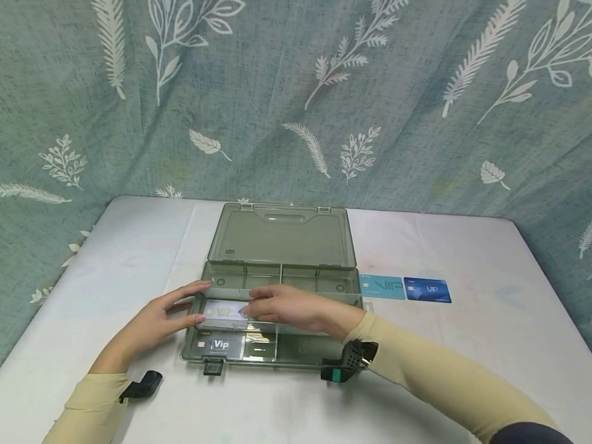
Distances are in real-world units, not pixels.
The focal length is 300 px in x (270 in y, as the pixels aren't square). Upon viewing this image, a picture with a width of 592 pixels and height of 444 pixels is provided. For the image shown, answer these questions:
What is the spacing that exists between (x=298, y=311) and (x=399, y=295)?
0.28m

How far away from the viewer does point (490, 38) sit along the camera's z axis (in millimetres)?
468

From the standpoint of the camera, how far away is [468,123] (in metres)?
0.58

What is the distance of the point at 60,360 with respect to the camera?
1.584ft

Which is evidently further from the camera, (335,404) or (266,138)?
(266,138)

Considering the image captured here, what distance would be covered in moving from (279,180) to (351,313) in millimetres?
401

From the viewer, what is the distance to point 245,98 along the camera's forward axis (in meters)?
0.55

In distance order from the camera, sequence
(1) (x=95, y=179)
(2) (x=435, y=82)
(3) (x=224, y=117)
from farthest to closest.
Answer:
(1) (x=95, y=179) → (3) (x=224, y=117) → (2) (x=435, y=82)

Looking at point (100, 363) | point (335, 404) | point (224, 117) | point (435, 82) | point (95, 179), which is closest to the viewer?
point (100, 363)

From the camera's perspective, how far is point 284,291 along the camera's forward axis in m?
0.43

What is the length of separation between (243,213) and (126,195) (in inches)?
12.51

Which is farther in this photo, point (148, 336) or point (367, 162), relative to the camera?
point (367, 162)

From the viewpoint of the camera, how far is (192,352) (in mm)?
499

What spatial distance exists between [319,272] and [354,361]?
9.77 inches

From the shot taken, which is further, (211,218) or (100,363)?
(211,218)

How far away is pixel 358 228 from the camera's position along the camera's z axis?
28.34 inches

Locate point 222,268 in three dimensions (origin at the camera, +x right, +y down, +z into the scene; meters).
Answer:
(-0.150, 0.104, 0.603)

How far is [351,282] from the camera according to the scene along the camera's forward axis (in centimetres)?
60.7

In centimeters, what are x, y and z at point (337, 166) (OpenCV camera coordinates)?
(9.2, -13.7, 66.5)

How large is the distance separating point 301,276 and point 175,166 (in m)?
0.40

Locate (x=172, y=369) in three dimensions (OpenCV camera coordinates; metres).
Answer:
(-0.204, 0.270, 0.483)

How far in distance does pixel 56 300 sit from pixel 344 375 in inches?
21.75

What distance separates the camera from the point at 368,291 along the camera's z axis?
23.80 inches
